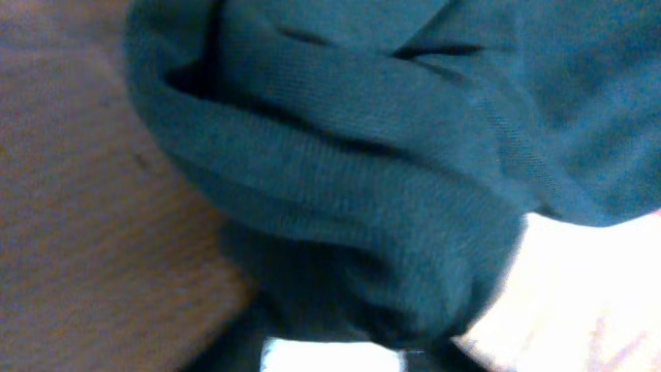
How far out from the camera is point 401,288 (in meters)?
0.086

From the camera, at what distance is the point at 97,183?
9.6 centimetres

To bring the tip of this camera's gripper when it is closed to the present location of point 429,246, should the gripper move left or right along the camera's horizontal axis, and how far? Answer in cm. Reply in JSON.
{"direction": "right", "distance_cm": 2.7}

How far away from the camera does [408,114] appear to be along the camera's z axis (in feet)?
0.356

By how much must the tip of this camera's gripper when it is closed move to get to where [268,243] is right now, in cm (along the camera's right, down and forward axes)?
(-1.9, -1.7, 0.7)

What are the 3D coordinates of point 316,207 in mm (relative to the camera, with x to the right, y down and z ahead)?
(-5, 6, 93)

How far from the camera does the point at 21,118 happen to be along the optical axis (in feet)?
0.296

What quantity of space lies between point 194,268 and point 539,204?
14.8 centimetres

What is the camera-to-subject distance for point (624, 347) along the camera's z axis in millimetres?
180

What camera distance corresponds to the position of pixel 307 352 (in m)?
0.115

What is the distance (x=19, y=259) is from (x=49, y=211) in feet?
0.046

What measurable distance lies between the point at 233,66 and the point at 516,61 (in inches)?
4.99

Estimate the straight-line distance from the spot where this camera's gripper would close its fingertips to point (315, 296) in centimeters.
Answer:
0.6

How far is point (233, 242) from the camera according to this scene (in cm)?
10.5

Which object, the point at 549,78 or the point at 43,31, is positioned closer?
the point at 43,31

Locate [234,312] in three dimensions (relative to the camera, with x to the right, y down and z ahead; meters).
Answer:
(-0.032, 0.041, 0.108)

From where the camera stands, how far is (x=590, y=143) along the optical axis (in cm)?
16.2

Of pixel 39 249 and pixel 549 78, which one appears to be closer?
pixel 39 249

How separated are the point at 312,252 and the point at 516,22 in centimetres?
14.6

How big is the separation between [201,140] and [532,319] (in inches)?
6.47

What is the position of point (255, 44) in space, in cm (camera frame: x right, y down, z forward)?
(-2.4, -4.3, 10.2)

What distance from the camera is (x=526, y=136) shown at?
0.144 m

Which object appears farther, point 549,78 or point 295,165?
point 549,78

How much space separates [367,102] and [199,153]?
52 millimetres

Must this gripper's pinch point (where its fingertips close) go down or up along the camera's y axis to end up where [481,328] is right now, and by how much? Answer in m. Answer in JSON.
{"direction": "down", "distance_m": 0.028}
